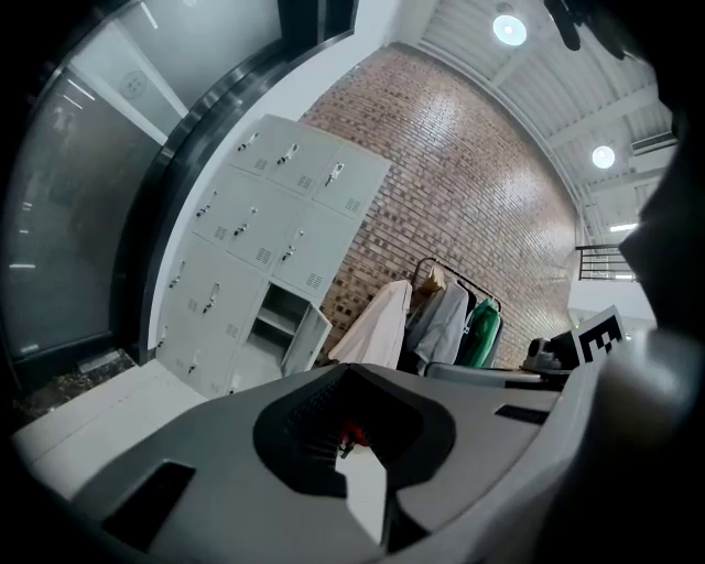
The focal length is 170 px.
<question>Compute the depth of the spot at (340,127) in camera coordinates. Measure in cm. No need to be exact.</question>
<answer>127 cm</answer>
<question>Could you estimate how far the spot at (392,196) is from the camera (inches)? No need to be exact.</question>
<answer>52 in</answer>
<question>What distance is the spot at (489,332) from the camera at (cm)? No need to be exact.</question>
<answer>102 cm</answer>
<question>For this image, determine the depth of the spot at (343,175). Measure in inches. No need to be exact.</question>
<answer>33 in</answer>
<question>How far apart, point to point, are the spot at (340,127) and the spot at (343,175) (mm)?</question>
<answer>984 mm</answer>
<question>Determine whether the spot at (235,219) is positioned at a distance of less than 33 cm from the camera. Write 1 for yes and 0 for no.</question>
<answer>0</answer>
